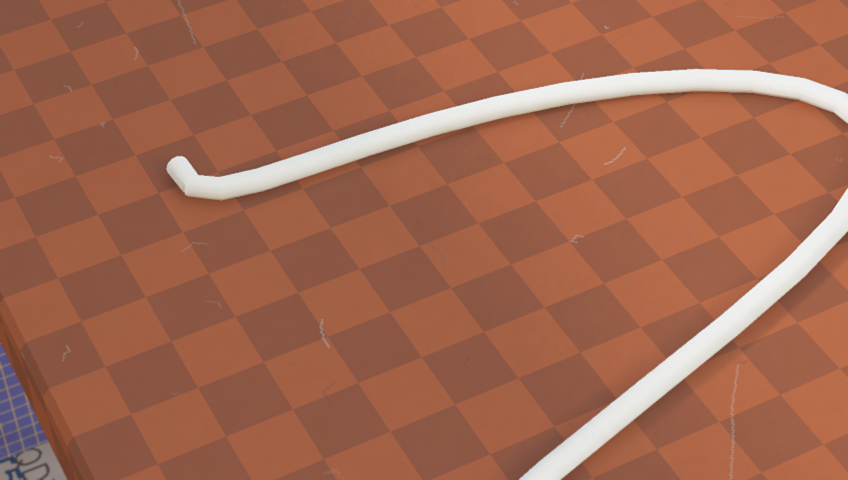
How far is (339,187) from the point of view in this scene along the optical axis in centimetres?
49.6

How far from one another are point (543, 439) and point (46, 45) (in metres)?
0.201

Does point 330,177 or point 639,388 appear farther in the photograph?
point 330,177

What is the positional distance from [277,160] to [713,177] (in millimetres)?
115

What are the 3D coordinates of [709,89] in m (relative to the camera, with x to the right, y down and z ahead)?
(0.078, -0.041, 0.516)

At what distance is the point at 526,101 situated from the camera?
511 mm

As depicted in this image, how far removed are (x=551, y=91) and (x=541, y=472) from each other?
131 mm

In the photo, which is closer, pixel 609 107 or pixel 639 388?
pixel 639 388

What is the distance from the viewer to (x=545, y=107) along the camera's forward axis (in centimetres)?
51.3

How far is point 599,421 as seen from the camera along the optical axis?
1.407ft

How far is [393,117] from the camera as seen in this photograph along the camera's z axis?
515mm

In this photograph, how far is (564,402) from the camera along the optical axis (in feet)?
1.447

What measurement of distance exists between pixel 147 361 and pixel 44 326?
0.096 feet

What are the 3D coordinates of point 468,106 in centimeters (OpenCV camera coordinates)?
(1.2, -3.6, 50.9)

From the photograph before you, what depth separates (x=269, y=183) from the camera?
49.3 cm

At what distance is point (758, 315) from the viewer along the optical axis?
0.455 meters

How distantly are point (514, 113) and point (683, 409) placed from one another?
11.0cm

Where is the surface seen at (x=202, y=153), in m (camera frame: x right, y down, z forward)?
(-0.059, -0.023, 0.507)

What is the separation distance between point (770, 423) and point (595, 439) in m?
0.042

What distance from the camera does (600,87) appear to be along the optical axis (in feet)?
1.686
